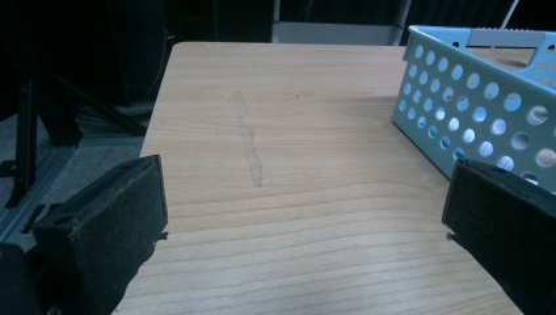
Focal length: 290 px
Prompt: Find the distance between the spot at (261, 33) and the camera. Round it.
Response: 145cm

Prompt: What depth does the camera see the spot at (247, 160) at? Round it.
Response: 21cm

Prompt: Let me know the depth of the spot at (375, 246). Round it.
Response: 16cm

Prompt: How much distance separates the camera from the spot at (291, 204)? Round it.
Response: 18cm

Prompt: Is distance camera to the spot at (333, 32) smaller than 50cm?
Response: no

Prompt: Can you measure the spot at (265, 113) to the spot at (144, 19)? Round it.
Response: 135cm

